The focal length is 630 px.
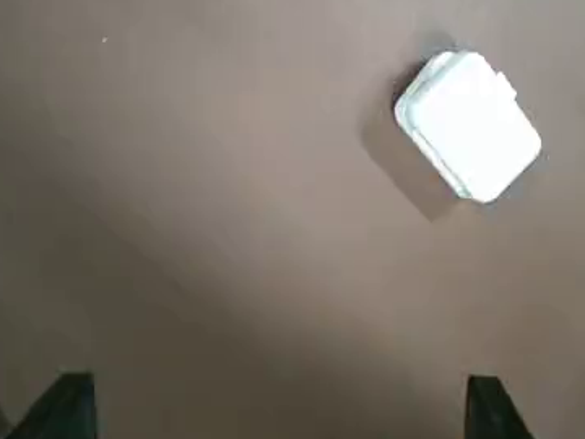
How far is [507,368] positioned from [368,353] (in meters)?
0.156

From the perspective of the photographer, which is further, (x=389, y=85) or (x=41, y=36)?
(x=389, y=85)

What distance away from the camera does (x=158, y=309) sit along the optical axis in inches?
16.11

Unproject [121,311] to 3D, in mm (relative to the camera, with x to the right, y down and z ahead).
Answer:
(-106, 56, 398)

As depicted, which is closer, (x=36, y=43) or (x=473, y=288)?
(x=36, y=43)

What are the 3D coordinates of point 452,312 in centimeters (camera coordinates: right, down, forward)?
(13.4, 7.8, 52.7)

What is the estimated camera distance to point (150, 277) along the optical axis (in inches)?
15.94

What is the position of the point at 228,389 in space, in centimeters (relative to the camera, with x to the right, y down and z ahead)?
(-4.3, 11.4, 43.5)

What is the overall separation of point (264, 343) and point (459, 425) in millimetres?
204

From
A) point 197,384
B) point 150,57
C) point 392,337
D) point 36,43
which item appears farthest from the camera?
point 392,337

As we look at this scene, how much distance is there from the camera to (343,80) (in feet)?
1.519

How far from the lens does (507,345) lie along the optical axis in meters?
0.561

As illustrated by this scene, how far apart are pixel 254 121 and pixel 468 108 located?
6.36 inches

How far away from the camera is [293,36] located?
0.441 meters

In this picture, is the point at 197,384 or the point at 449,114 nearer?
the point at 197,384

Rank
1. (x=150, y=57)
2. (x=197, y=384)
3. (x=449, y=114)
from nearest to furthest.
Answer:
(x=150, y=57) → (x=197, y=384) → (x=449, y=114)

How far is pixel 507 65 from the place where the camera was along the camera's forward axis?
1.778ft

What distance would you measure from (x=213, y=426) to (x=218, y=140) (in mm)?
191

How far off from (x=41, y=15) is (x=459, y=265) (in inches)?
14.36

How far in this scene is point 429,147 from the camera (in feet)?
1.555

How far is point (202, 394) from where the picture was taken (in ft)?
1.400

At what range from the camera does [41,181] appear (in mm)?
371

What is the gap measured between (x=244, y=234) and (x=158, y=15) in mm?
154
